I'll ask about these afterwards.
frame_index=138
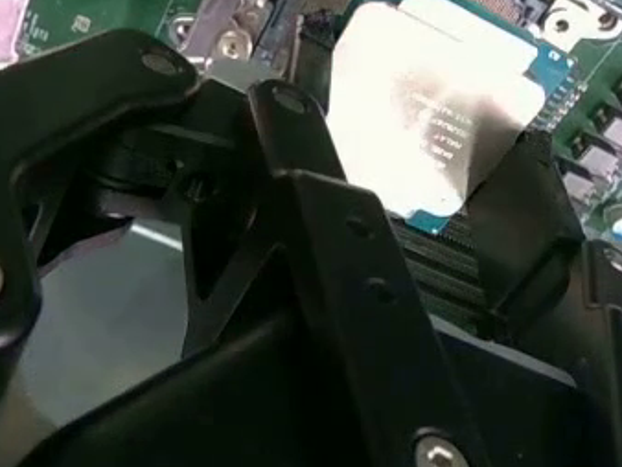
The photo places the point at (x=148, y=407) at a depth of 6.6 centimetres.
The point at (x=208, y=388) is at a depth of 7.0 centimetres.
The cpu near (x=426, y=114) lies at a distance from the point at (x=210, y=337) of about 6.9 centimetres.
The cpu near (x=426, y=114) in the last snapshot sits 14.5 centimetres from the camera.
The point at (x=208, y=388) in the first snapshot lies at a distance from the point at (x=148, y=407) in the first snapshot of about 0.6 centimetres.
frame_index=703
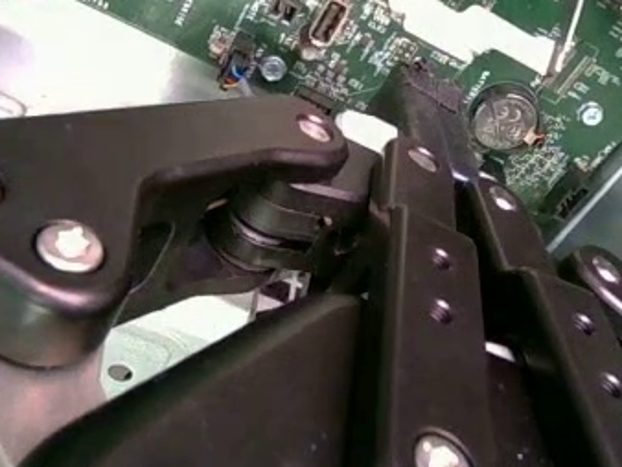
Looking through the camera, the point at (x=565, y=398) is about 8.3 centimetres away.
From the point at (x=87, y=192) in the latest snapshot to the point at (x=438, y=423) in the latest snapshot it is 4.4 centimetres.
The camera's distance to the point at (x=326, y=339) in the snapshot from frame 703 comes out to 8.3 centimetres.
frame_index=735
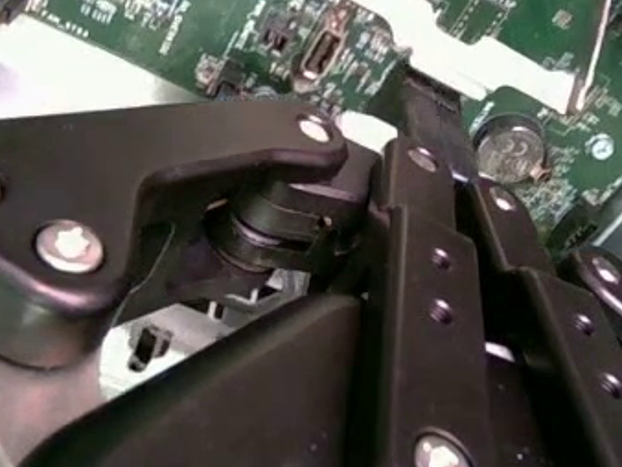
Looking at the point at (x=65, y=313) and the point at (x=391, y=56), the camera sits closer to the point at (x=65, y=313).
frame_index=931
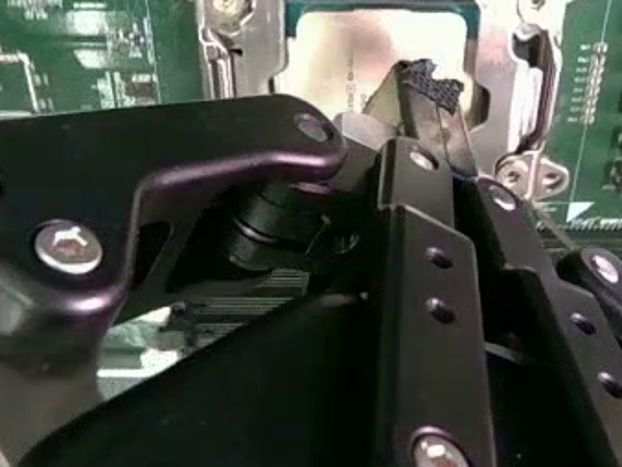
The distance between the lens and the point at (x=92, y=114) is 9.3 centimetres.
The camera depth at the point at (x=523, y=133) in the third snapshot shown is 20.4 centimetres.
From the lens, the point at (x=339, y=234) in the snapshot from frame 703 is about 11.6 centimetres away.
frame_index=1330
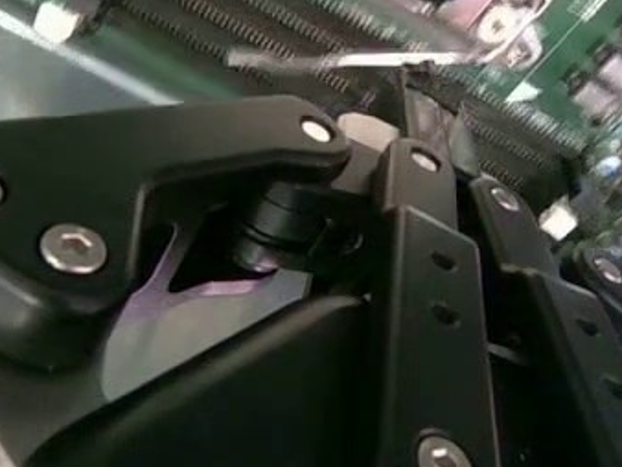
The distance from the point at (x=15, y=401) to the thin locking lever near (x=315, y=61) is 14.2 centimetres.
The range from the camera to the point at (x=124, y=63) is 20.3 centimetres.
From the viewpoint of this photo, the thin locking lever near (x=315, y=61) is 19.5 centimetres away.
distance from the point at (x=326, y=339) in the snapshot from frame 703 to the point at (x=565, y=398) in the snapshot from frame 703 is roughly 2.8 centimetres
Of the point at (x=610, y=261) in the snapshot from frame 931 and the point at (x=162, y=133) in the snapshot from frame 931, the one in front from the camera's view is the point at (x=162, y=133) in the snapshot from frame 931.
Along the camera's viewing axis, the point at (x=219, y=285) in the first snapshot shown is 10.3 centimetres out.
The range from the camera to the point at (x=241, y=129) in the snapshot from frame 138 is 10.9 centimetres.
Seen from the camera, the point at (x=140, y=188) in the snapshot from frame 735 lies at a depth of 8.6 centimetres.
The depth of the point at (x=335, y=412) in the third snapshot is 7.5 centimetres.
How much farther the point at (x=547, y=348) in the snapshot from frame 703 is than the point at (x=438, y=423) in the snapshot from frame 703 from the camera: 2.1 centimetres.
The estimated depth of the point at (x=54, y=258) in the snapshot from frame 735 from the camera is 7.1 centimetres.
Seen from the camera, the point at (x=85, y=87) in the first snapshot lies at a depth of 9.4 centimetres.
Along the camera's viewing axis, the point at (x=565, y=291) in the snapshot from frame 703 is 10.1 centimetres out.
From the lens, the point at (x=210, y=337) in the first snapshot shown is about 10.0 centimetres away.
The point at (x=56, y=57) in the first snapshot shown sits 9.6 centimetres from the camera.
